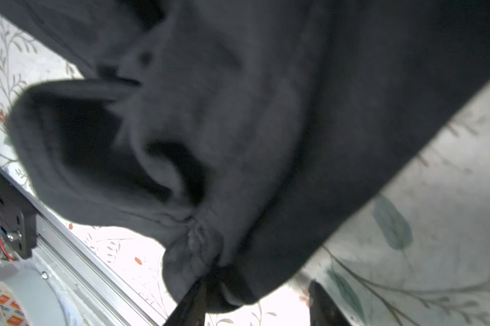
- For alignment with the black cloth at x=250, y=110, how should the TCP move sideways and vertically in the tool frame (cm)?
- 0.2 centimetres to the left; 7.3 centimetres up
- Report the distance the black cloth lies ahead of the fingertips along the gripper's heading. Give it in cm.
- Approximately 1.6 centimetres
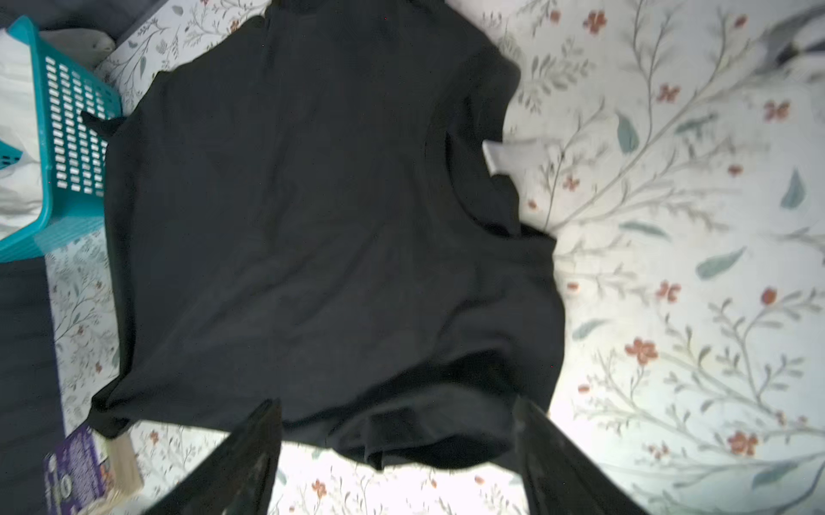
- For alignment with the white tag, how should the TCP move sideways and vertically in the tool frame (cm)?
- 10.6 centimetres to the right; 4.1 centimetres up
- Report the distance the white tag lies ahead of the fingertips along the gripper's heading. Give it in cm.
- Approximately 20.1 centimetres
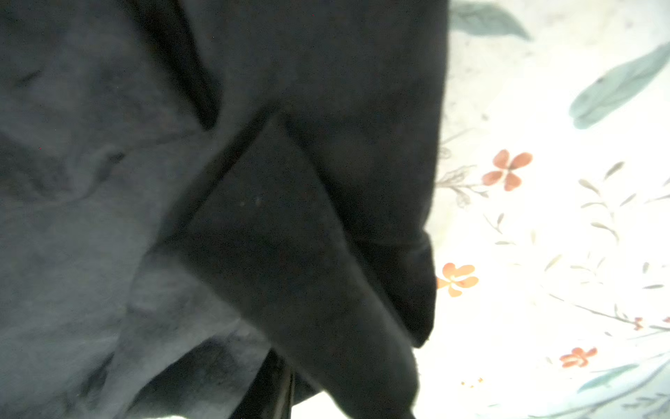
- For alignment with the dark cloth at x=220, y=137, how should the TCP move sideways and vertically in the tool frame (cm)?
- 3.2 centimetres to the left; 7.1 centimetres up
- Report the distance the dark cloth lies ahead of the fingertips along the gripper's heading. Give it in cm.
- Approximately 1.6 centimetres
